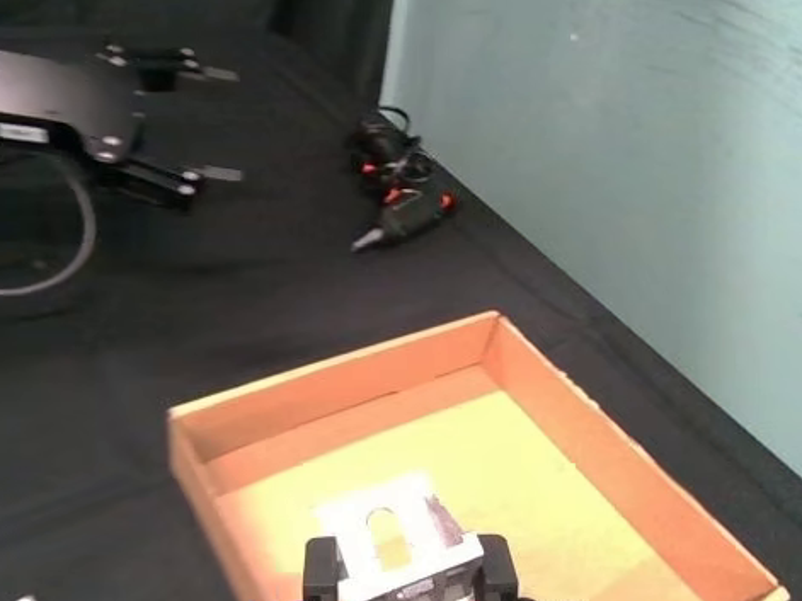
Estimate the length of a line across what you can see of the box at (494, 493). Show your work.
Actual span ≈ 27.4 cm
Endpoints: (177, 407), (763, 567)
Span in the image = √((763 − 177)² + (567 − 407)²) = 607 px
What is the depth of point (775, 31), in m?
0.607
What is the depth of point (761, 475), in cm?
39.6
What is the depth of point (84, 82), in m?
0.345
